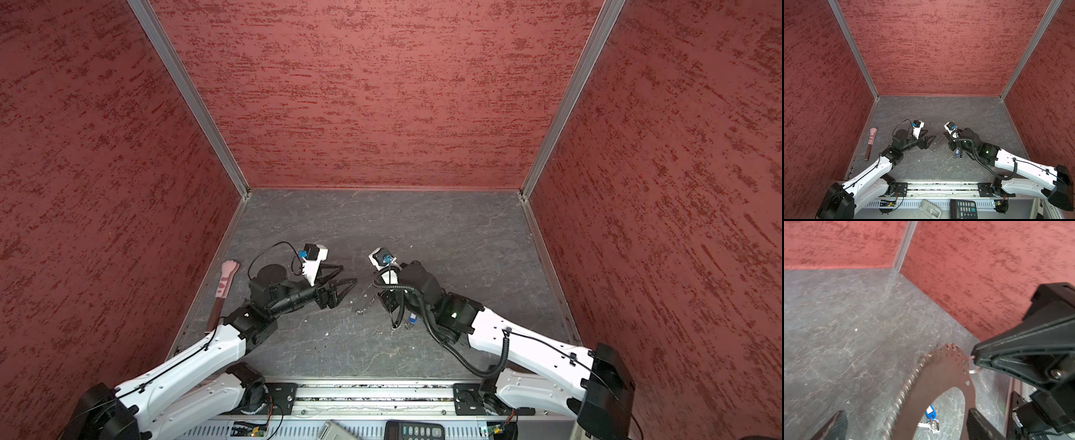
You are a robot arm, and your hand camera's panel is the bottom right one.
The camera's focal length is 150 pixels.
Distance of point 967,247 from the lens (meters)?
0.684 m.
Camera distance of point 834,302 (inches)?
15.9 in.
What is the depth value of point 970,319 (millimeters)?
765 mm.
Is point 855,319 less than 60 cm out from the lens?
Yes.
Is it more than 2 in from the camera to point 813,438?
Yes.
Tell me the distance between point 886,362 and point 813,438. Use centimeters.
30.3 cm.
